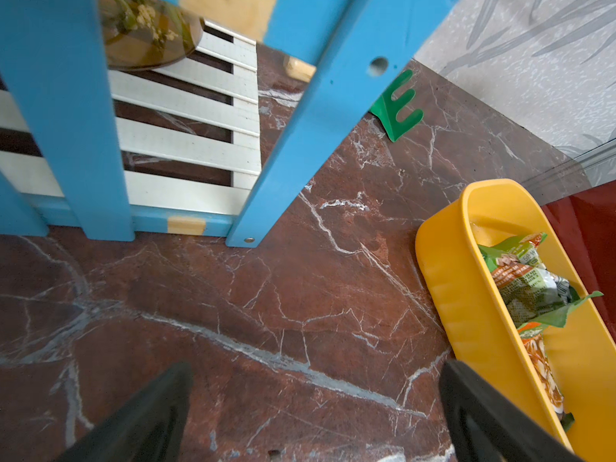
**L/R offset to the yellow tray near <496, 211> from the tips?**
Right by 21.0 centimeters

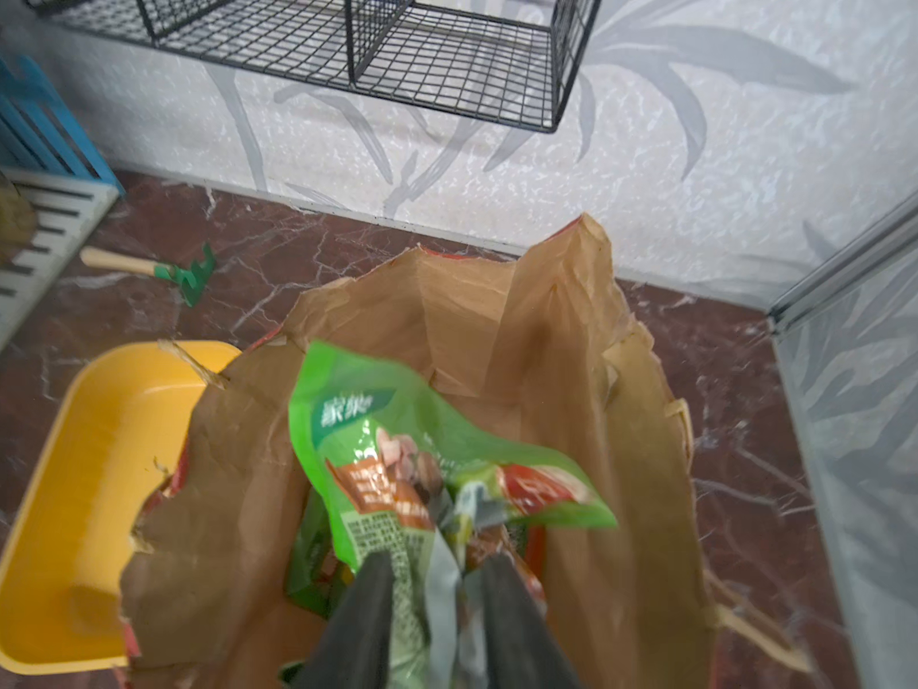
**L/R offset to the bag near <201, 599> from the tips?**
Left by 9.8 centimeters

